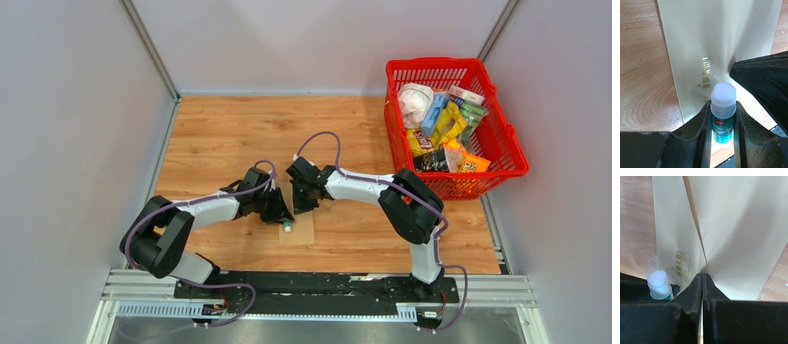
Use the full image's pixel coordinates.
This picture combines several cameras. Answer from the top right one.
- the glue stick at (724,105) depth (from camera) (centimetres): 9.8
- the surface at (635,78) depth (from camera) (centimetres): 10.2
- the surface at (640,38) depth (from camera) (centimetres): 9.1
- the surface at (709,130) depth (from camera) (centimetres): 10.7
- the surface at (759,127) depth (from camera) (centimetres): 8.0
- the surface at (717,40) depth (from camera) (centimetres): 11.8
